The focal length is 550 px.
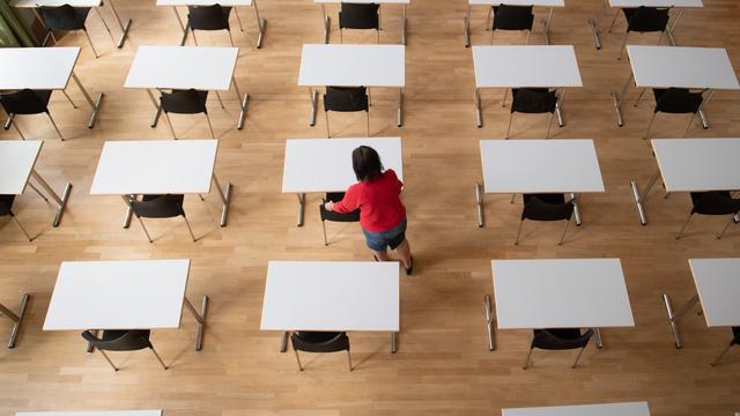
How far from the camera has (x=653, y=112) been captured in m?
5.16

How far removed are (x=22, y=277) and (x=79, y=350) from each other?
90 cm

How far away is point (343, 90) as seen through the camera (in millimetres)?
4637

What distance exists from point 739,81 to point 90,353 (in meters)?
6.41

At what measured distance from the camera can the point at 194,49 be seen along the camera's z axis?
4953 millimetres

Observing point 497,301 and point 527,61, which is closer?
point 497,301

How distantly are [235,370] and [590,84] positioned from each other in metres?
4.33

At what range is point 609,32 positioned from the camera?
5992 mm

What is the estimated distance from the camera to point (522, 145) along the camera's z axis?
4.30 metres

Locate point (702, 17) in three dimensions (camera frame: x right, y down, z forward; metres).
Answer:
(3.71, -2.12, 6.13)

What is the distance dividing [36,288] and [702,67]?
596 centimetres

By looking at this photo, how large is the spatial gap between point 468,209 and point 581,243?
965 millimetres

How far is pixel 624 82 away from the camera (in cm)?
557

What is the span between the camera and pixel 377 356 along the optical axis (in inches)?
161

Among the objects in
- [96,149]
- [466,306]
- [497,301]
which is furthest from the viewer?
[96,149]

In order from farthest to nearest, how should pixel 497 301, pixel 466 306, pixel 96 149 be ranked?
pixel 96 149 → pixel 466 306 → pixel 497 301

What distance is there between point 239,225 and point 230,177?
536 millimetres

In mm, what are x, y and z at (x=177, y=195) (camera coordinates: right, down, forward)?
(-1533, -97, 4371)

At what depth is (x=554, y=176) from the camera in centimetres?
417

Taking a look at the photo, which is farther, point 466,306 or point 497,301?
point 466,306

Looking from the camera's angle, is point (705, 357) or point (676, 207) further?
point (676, 207)

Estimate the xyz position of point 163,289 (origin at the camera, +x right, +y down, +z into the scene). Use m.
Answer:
(-1.38, 0.55, 3.68)

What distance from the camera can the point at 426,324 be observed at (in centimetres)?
423
